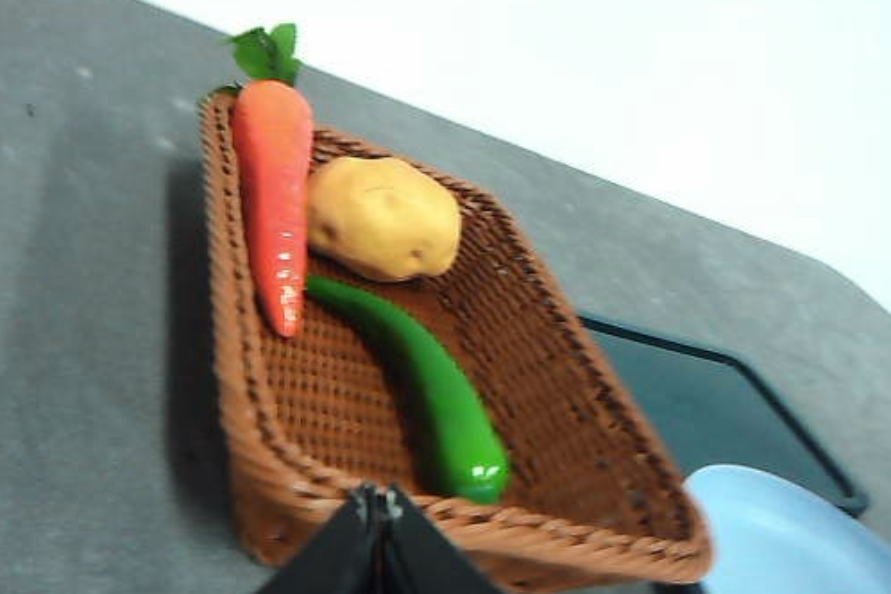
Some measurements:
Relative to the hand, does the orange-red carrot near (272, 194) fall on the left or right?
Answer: Left.
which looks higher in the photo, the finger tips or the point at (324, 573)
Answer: The finger tips.
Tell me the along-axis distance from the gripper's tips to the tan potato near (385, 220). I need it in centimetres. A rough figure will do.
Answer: Approximately 31 cm.
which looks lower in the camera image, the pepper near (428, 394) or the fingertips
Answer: The fingertips.
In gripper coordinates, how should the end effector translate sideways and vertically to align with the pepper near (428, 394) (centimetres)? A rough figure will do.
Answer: 2 cm right, 7 cm down.
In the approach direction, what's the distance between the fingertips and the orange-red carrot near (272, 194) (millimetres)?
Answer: Approximately 276 mm.
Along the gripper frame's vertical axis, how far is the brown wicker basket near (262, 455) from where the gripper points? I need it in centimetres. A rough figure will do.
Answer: 4 cm down.
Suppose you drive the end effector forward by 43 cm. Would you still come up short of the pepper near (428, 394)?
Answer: No.
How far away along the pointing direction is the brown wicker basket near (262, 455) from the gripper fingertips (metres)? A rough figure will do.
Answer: Approximately 0.09 m.
